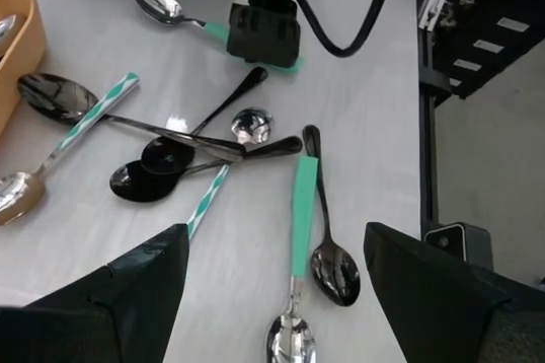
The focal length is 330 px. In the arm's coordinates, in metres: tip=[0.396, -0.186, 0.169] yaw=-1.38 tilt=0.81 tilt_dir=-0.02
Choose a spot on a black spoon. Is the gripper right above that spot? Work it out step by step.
Black spoon: pixel (330, 264)
Spot straight below the gripper: (211, 295)
Gap right in the image ≈ 0.094 m
Gap up in the image ≈ 0.025 m
Image right, in the arm's axes = (cos(yaw), sin(yaw)) = (cos(-1.38), sin(-1.38)) = (0.190, -0.982)
Image up, in the arm's axes = (-sin(yaw), cos(yaw)) = (0.982, 0.190)
Move = gap right · image right + gap up · image up = 0.094 · (0.190, -0.982) + 0.025 · (0.982, 0.190) = (0.042, -0.088) m
Target = tip + move = (0.396, -0.186) + (0.042, -0.088) = (0.438, -0.274) m
Distance to move = √(0.042² + (-0.088)²) = 0.098 m
Lined up (within 0.02 m)? 0.098 ≥ 0.02, so no
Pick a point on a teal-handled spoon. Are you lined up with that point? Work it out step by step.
Teal-handled spoon: pixel (303, 210)
Spot straight below the gripper: (211, 295)
Gap right in the image ≈ 0.076 m
Gap up in the image ≈ 0.071 m
Image right, in the arm's axes = (cos(yaw), sin(yaw)) = (cos(-1.38), sin(-1.38)) = (0.190, -0.982)
Image up, in the arm's axes = (-sin(yaw), cos(yaw)) = (0.982, 0.190)
Move = gap right · image right + gap up · image up = 0.076 · (0.190, -0.982) + 0.071 · (0.982, 0.190) = (0.084, -0.061) m
Target = tip + move = (0.396, -0.186) + (0.084, -0.061) = (0.480, -0.247) m
Distance to move = √(0.084² + (-0.061)²) = 0.104 m
Lined up (within 0.02 m)? 0.104 ≥ 0.02, so no
